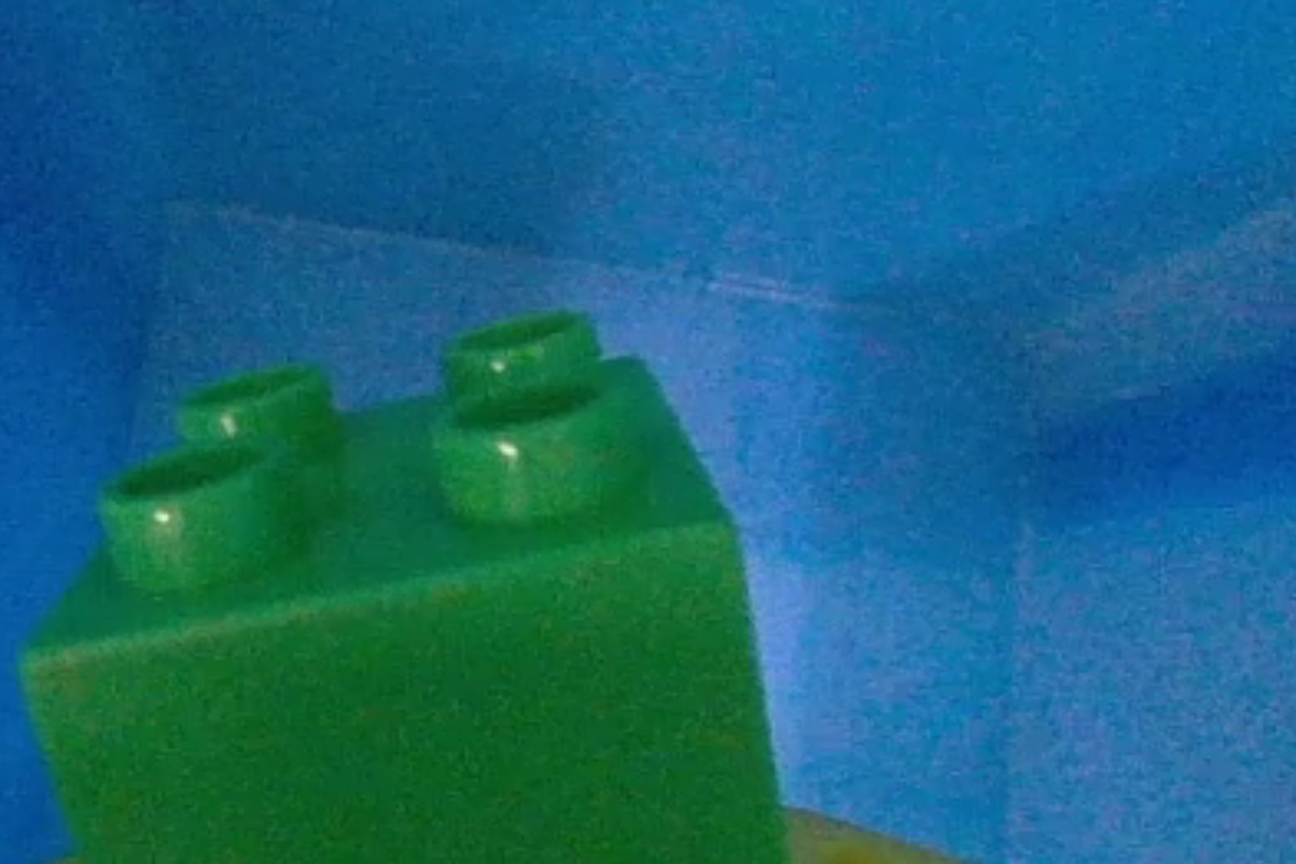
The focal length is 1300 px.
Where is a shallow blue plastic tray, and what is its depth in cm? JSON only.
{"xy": [4, 18], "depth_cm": 10.3}
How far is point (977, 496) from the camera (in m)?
0.18
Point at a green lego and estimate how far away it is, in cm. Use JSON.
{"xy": [394, 687], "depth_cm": 5.6}
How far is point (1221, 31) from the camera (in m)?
0.11
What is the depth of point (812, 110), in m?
0.13
